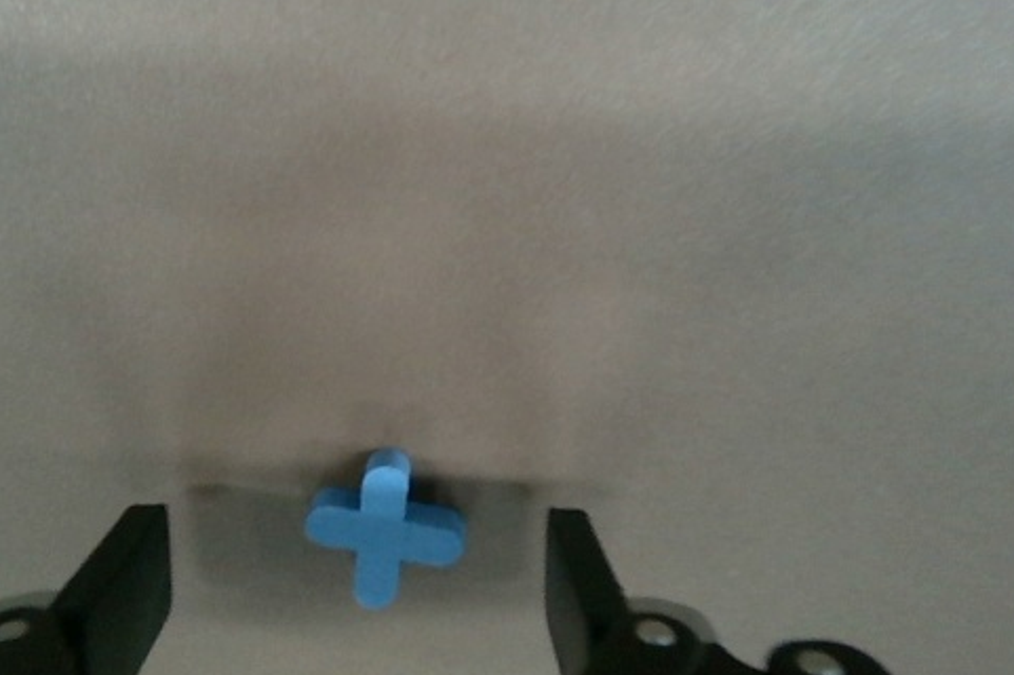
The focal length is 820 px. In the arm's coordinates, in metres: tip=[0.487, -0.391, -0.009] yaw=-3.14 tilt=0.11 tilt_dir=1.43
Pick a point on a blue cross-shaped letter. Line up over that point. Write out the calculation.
Blue cross-shaped letter: pixel (386, 530)
Spot straight below the gripper: (356, 569)
Error right in the image ≈ 0.007 m
Error up in the image ≈ 0.014 m
Image right, in the arm's axes = (cos(yaw), sin(yaw)) = (cos(-3.14), sin(-3.14)) = (-1.000, -0.002)
Image up, in the arm's axes = (-sin(yaw), cos(yaw)) = (0.002, -1.000)
Move = error right × image right + error up × image up = 0.007 × (-1.000, -0.002) + 0.014 × (0.002, -1.000) = (-0.007, -0.014) m
Target = tip + move = (0.487, -0.391) + (-0.007, -0.014) = (0.480, -0.405) m
Distance to move = √((-0.007)² + (-0.014)²) = 0.016 m
Lined up before moving (within 0.02 m)? 0.016 < 0.02, so yes
